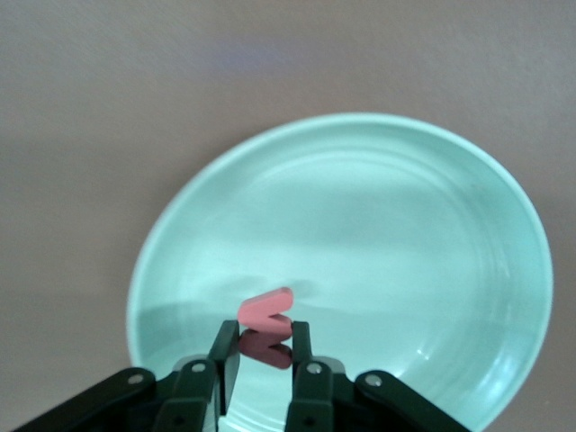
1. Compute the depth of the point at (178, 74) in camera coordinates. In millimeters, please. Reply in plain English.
The distance from the camera to the point at (178, 74) is 149mm.
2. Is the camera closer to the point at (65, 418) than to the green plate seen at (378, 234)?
Yes.
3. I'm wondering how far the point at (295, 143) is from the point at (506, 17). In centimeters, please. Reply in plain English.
The vector from the point at (506, 17) to the point at (295, 143) has a length of 11cm.
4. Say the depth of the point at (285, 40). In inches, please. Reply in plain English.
Looking through the camera, the point at (285, 40) is about 6in away.
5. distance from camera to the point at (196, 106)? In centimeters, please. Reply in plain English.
The point at (196, 106) appears at a camera distance of 15cm.
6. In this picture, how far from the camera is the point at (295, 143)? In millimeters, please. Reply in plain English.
The range from the camera to the point at (295, 143) is 146mm.
